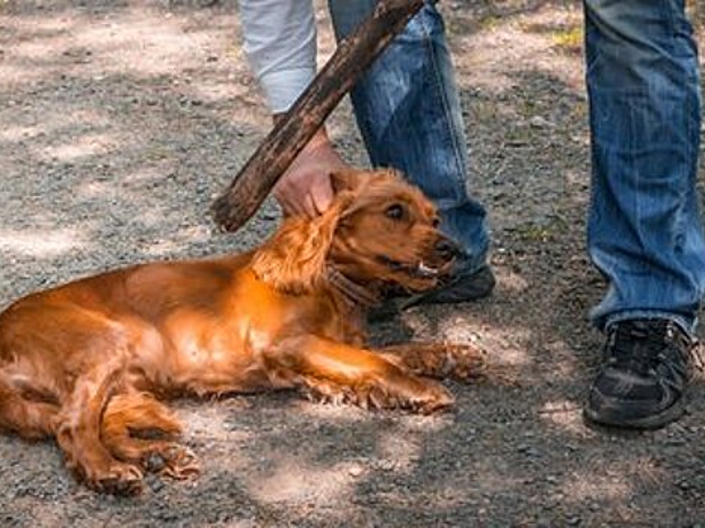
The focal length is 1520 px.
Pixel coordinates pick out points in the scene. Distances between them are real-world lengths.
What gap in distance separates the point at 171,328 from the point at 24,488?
585mm

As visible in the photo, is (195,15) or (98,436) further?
(195,15)

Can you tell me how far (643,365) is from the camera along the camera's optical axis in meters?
3.93

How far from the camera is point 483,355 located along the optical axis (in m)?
4.27

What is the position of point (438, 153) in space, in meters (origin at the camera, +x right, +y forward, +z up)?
(0.25, 4.49, 0.33)

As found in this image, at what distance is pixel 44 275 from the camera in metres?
4.88

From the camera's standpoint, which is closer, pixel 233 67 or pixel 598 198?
pixel 598 198

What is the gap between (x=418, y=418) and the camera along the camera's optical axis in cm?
398

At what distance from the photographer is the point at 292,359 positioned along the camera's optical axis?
3985mm

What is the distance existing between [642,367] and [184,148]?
2558 millimetres

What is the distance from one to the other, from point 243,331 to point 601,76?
1128mm

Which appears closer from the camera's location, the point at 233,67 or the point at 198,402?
the point at 198,402

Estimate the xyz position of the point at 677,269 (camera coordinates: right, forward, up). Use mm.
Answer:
(828, 3936, -13)

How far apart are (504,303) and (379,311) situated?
1.32 ft

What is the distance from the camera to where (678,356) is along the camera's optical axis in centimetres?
398

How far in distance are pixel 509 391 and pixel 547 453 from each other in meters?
0.36

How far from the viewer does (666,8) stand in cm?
372

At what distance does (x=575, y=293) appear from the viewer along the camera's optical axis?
469 centimetres

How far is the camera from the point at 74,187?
5.62 metres

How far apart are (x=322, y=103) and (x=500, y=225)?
1454 millimetres

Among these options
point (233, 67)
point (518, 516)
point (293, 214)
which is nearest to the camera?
point (518, 516)

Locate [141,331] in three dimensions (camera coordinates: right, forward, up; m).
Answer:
(-0.55, 3.95, -0.17)

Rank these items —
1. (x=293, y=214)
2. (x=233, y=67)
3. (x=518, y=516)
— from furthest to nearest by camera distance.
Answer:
(x=233, y=67) → (x=293, y=214) → (x=518, y=516)
